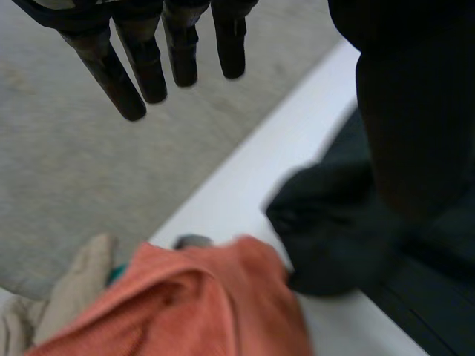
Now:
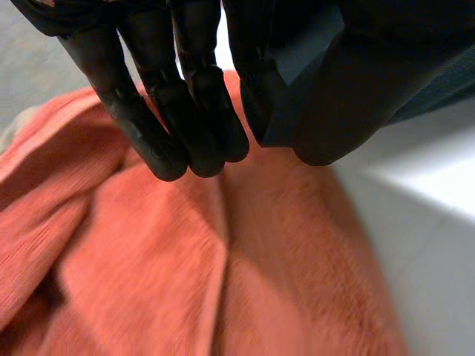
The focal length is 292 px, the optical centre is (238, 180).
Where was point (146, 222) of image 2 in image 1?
[184, 346]
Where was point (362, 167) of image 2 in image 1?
[321, 326]
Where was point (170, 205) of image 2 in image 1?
[201, 336]
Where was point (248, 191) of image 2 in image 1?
[251, 331]
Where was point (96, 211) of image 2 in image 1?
[150, 334]
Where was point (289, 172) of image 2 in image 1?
[278, 321]
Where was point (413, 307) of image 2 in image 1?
out of view
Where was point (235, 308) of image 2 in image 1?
out of view
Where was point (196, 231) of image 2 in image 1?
out of view
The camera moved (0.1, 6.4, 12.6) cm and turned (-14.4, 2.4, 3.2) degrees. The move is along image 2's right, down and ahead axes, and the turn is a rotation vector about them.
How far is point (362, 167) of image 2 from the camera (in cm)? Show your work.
Same point in image 1: (321, 326)
Lens distortion: small
Without the rotation = (321, 326) rotated by (14.4, -2.4, -3.2) degrees = (307, 238)
Disparity in y = 238 − 167 = 71 px
Pixels from centre = 238 − 180 = 58 px
Depth = (focal length × move down − pixels from centre × move ahead) ÷ disparity = (292 × 6.4 − 58 × 12.6) ÷ 71 = (1868.8 − 730.8) ÷ 71 = 1138 ÷ 71 = 16.0 cm
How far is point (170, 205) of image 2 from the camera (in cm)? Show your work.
Same point in image 1: (201, 336)
Lens distortion: small
Without the rotation = (201, 336) rotated by (14.4, -2.4, -3.2) degrees = (199, 254)
Disparity in y = 254 − 205 = 49 px
Pixels from centre = 254 − 180 = 74 px
Depth = (focal length × move down − pixels from centre × move ahead) ÷ disparity = (292 × 6.4 − 74 × 12.6) ÷ 49 = (1868.8 − 932.4) ÷ 49 = 936.4 ÷ 49 = 19.1 cm
